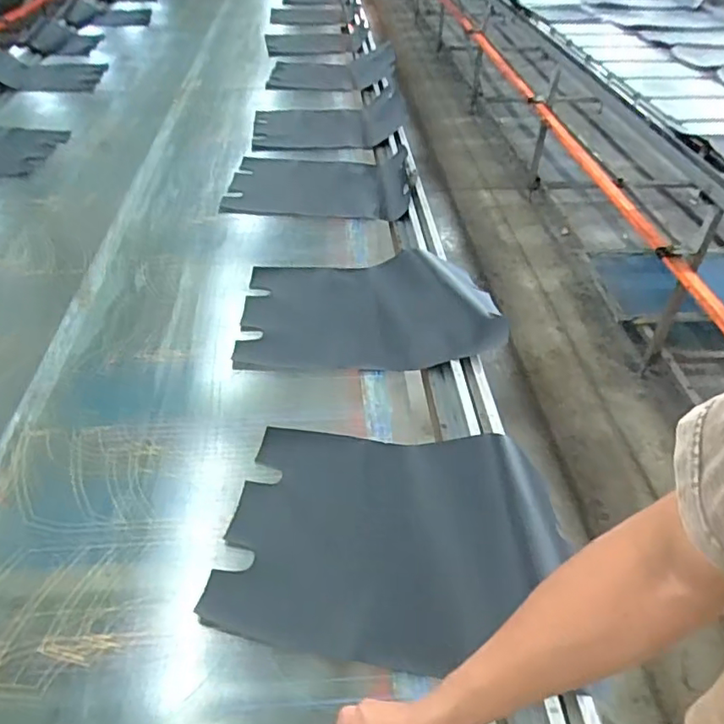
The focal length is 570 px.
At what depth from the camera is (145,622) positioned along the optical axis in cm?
66.3

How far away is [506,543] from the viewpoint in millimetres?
722

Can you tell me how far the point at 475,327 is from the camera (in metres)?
1.01

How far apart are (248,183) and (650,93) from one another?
4.793ft

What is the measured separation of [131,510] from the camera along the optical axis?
2.543 feet

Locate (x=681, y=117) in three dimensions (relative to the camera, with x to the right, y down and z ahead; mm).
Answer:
(1072, -819, 1909)

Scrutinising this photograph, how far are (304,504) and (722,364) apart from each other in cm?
202.4

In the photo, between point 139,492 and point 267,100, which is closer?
point 139,492

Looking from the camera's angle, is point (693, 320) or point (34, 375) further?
point (693, 320)

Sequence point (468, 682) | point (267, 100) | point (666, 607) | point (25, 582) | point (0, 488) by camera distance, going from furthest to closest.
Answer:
point (267, 100)
point (0, 488)
point (25, 582)
point (468, 682)
point (666, 607)

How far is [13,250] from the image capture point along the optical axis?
125.5 cm

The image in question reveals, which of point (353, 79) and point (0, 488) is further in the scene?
point (353, 79)

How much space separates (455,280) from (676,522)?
0.76m

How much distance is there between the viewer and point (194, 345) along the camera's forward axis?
1.03 meters

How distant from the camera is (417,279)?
111.9 centimetres

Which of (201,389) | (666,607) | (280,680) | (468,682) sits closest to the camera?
(666,607)

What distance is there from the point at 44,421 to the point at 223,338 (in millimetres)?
321

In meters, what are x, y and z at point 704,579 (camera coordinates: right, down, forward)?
(0.229, 0.146, 0.381)

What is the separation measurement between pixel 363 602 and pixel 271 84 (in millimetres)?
2119

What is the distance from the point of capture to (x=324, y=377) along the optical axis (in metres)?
0.97

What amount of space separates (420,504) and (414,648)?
7.20 inches

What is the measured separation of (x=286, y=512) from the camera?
30.52 inches

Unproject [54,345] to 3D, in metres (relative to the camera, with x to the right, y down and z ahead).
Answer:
(-0.559, -0.030, 1.034)
